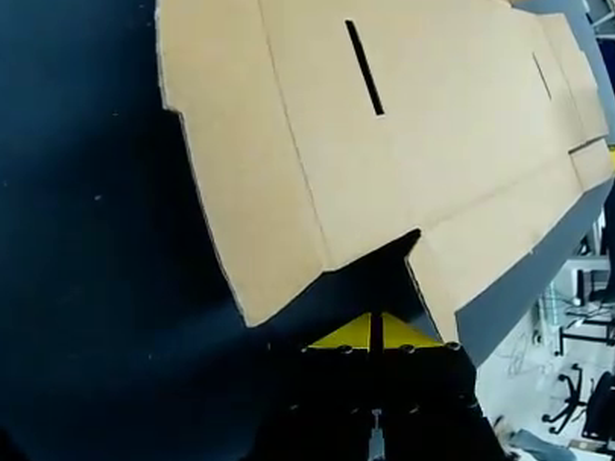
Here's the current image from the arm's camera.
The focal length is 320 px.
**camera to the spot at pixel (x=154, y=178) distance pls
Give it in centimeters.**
8.5 centimeters

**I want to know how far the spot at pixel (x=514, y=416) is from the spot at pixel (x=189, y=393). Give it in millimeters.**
2240 millimeters

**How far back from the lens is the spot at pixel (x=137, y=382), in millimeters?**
81 millimeters

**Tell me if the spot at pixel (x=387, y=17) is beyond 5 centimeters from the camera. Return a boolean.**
true

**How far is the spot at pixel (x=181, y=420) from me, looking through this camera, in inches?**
3.4 inches

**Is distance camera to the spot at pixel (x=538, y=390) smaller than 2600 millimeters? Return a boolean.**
true

